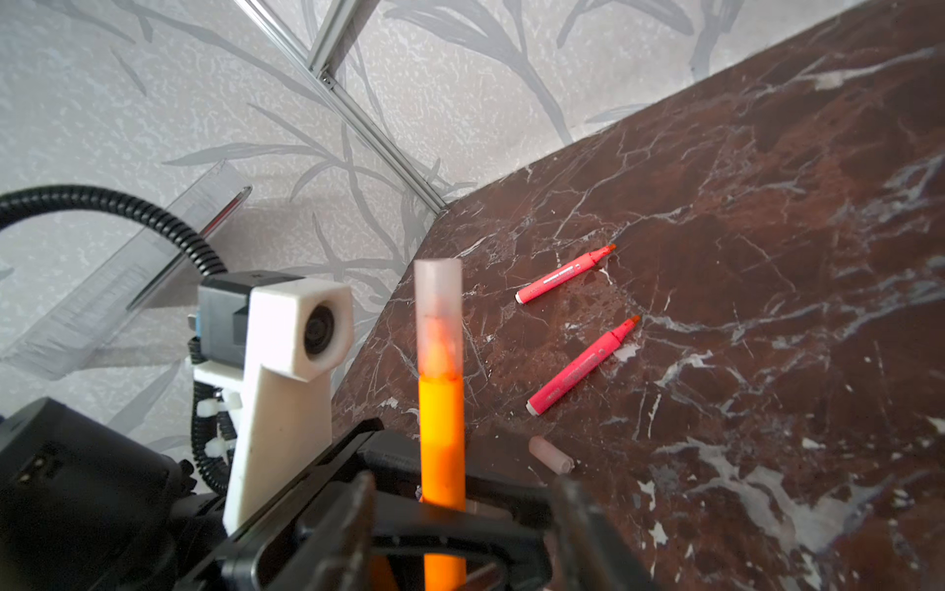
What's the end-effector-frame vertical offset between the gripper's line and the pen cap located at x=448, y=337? About 2.6 cm up.
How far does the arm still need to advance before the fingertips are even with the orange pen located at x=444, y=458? Around 1.8 cm to go.
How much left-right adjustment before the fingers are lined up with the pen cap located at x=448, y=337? Roughly 0.3 cm to the left for the pen cap located at x=448, y=337.
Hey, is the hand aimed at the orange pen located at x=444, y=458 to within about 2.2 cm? yes
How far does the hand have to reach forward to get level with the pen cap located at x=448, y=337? 3.2 cm forward.
